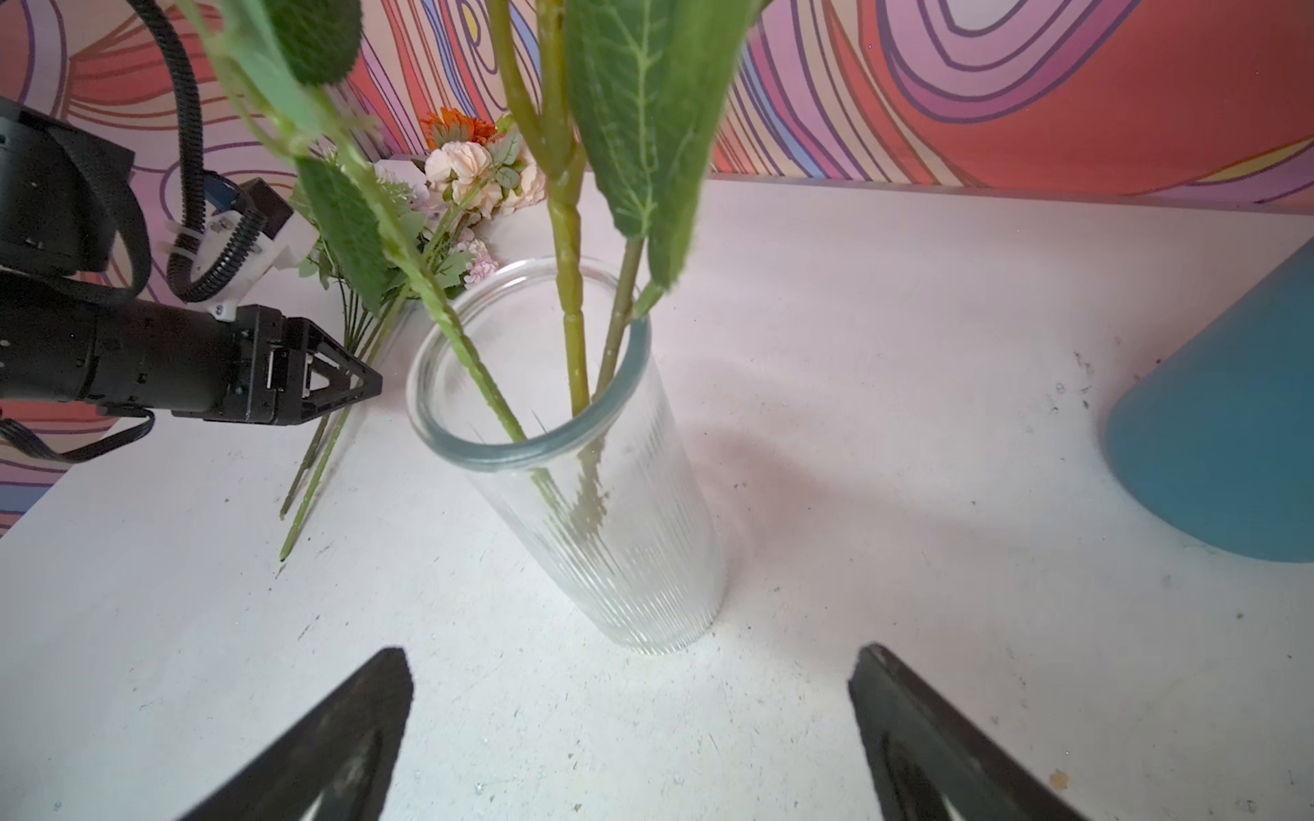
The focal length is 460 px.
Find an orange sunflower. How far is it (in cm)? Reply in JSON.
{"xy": [449, 126], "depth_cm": 52.2}
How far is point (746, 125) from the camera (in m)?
0.461
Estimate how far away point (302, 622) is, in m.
0.315
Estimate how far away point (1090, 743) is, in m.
0.202
